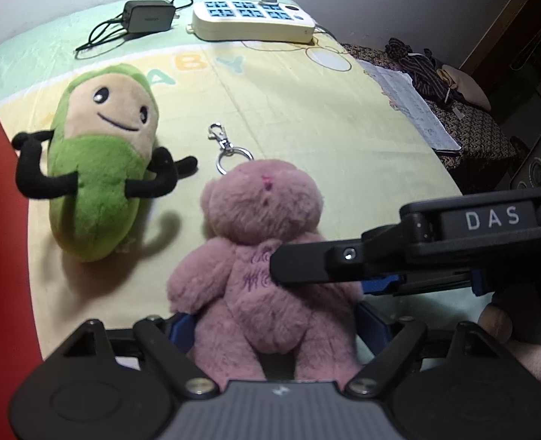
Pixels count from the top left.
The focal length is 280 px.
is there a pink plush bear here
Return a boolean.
True
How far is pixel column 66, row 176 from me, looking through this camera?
Approximately 11.0 cm.
